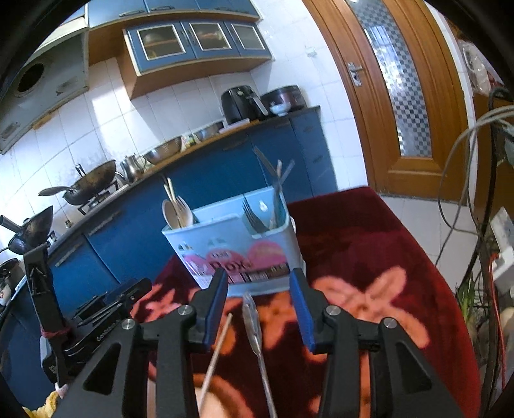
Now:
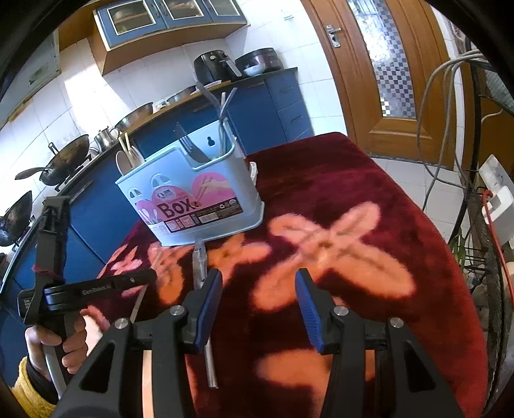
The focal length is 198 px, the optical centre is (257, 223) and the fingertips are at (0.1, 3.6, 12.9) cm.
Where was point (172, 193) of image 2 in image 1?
[227, 255]
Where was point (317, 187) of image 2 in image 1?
[354, 250]
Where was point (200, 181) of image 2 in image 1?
[257, 247]
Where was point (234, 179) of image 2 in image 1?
[287, 247]
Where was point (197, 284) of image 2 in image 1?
[250, 338]
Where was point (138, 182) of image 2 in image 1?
[191, 239]
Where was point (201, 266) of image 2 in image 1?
[252, 321]
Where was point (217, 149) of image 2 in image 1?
[269, 215]
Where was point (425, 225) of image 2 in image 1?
[440, 288]
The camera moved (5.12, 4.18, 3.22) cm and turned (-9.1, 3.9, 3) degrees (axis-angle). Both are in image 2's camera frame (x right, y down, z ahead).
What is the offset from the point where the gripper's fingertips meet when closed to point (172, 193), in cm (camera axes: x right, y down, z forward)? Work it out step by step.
Match in image 1: (227, 255)
Lens distortion: too large to triangulate
Depth by eye ≈ 23.4 cm
Right of the camera ≈ -10.9 cm
Down from the camera ≈ -3.8 cm
From the fingertips = (right, down, depth) - fingertips = (-10.9, -3.8, 23.4) - (0.1, 3.6, 12.9) = (-11.0, -7.4, 10.5) cm
Is that point where the fingertips would close? no
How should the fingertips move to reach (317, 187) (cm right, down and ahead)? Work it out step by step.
Match in image 1: (354, 250)
Lens distortion: too large to triangulate
Depth by eye ≈ 28.1 cm
Right of the camera ≈ 8.9 cm
Down from the camera ≈ -5.4 cm
From the fingertips = (right, down, depth) - fingertips = (8.9, -5.4, 28.1) - (0.1, 3.6, 12.9) = (8.8, -9.0, 15.2) cm
Is that point where the fingertips would close? no
